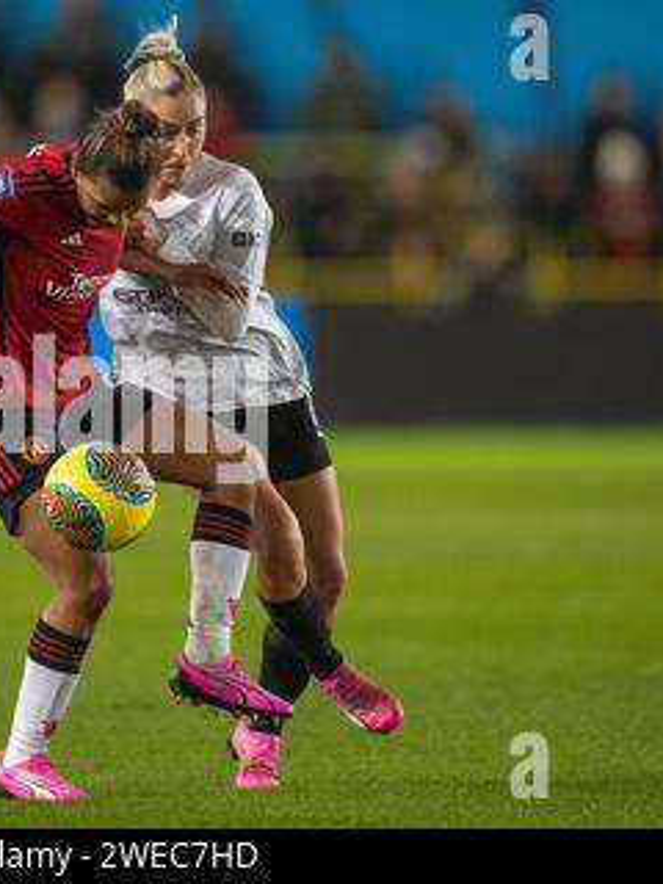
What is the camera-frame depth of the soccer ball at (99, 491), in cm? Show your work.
Edges: (41, 498), (157, 498)
True size across the line of sight ≈ 31.0 cm
Size in the image = 157 − 41 = 116 px
Focal length ≈ 5310 px
Distance from the camera = focal length × true size / size in the image = 5310 × 31.0 / 116 = 1419.1 cm
